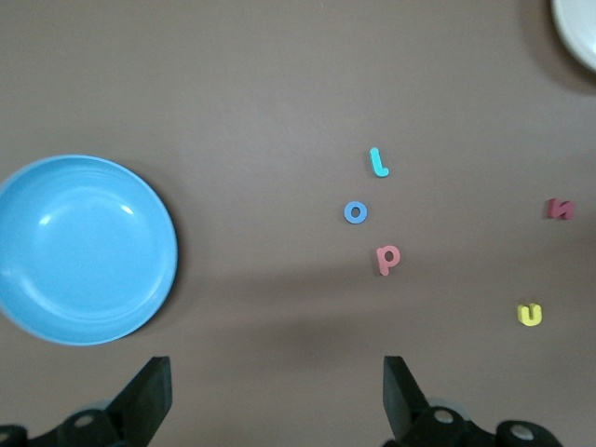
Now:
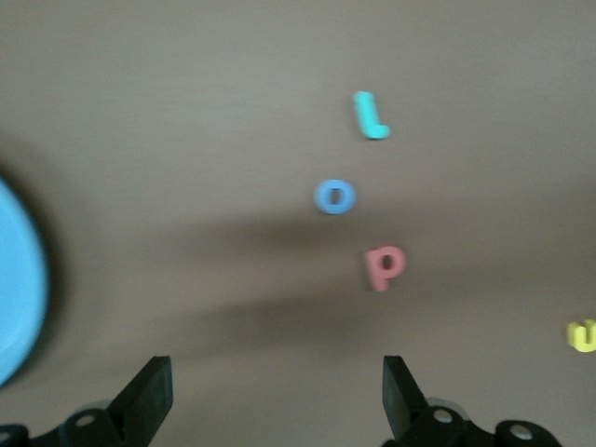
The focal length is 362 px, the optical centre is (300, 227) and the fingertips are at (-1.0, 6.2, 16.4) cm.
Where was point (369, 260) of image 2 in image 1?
[377, 254]
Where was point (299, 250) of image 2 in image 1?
[332, 246]
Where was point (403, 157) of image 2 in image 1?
[400, 188]
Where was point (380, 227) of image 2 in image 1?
[385, 233]
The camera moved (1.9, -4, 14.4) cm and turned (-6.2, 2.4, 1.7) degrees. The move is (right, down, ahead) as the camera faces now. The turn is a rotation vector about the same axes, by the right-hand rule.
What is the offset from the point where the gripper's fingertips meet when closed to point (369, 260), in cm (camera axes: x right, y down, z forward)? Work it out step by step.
In image 1: (377, 254)
Lens distortion: small
With the camera's turn undone = (377, 254) rotated by (6.2, -2.4, -1.7) degrees = (361, 213)
Parallax in y = 213 - 260 = -47 px
Pixels from centre = 213 - 227 = -14 px
Depth = (focal length * move down - pixels from centre * move ahead) / parallax = (362 * (-4) - (-14) * 14.4) / (-47) = (-1448 - (-201.6)) / (-47) = -1246.4 / (-47) = 26.5 cm
Right of the camera = (x - centre x) * depth / focal length = (369 - 300) * 26.5 / 362 = 5.1 cm
Down from the camera = (y - centre y) * depth / focal length = (260 - 227) * 26.5 / 362 = 2.4 cm
Offset = (right, down, depth) - fingertips = (5.1, 2.4, 26.5) - (-1.0, 6.2, 16.4) = (6.1, -3.8, 10.1) cm
If I closed now, would that point be between the fingertips? no
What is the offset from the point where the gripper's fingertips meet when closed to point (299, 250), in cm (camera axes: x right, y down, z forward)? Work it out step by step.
In image 1: (332, 246)
Lens distortion: small
With the camera's turn undone = (332, 246) rotated by (6.2, -2.4, -1.7) degrees = (317, 206)
Parallax in y = 206 - 250 = -44 px
Pixels from centre = 206 - 227 = -21 px
Depth = (focal length * move down - pixels from centre * move ahead) / parallax = (362 * (-4) - (-21) * 14.4) / (-44) = (-1448 - (-302.4)) / (-44) = -1145.6 / (-44) = 26.0 cm
Right of the camera = (x - centre x) * depth / focal length = (299 - 300) * 26.0 / 362 = -0.1 cm
Down from the camera = (y - centre y) * depth / focal length = (250 - 227) * 26.0 / 362 = 1.7 cm
Offset = (right, down, depth) - fingertips = (-0.1, 1.7, 26.0) - (-1.0, 6.2, 16.4) = (0.9, -4.5, 9.6) cm
If I closed now, would that point be between the fingertips? no
